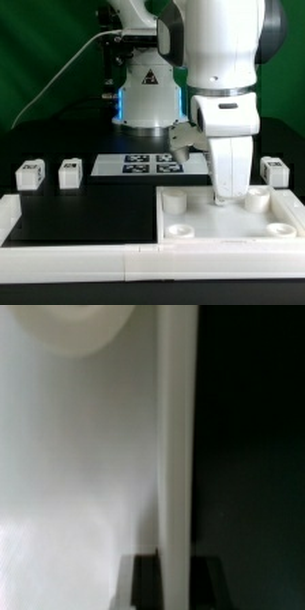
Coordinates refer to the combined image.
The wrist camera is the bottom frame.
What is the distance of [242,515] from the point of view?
3.75 inches

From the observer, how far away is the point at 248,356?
3.19 inches

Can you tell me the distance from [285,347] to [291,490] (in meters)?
0.04

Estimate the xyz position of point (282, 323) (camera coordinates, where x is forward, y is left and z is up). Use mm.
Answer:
(80, -47, 27)

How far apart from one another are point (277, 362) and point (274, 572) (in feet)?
0.19

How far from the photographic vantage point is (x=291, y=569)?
104mm

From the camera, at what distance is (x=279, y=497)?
95 mm

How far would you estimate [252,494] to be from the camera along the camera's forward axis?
0.09 metres

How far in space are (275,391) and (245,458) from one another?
1.8 cm

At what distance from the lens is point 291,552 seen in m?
0.10

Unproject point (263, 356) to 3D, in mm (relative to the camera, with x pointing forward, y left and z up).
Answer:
(82, -41, 21)

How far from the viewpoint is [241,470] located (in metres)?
0.09

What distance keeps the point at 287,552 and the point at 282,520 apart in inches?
0.43

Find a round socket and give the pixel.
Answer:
(82,322)

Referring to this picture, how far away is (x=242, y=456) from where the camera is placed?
90 mm
